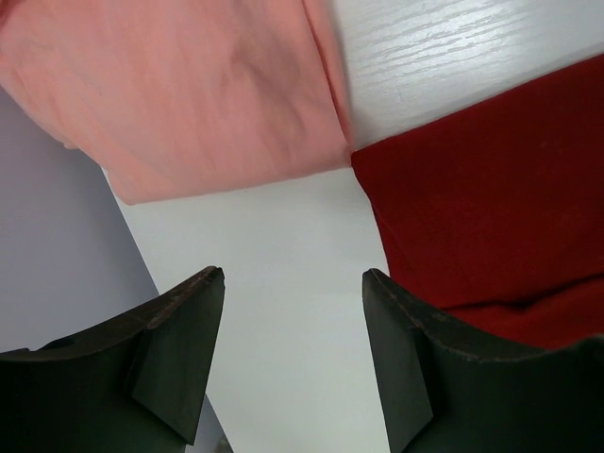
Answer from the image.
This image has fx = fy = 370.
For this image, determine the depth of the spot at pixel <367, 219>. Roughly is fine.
21 centimetres or so.

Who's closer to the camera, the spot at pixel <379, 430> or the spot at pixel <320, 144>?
It looks like the spot at pixel <320, 144> is nearer.

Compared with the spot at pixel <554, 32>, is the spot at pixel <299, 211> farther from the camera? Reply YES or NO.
YES

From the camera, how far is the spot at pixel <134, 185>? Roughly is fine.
I'd say 26 centimetres.

